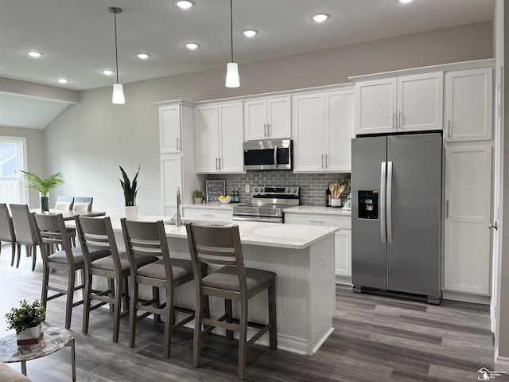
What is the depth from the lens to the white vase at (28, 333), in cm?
224.2
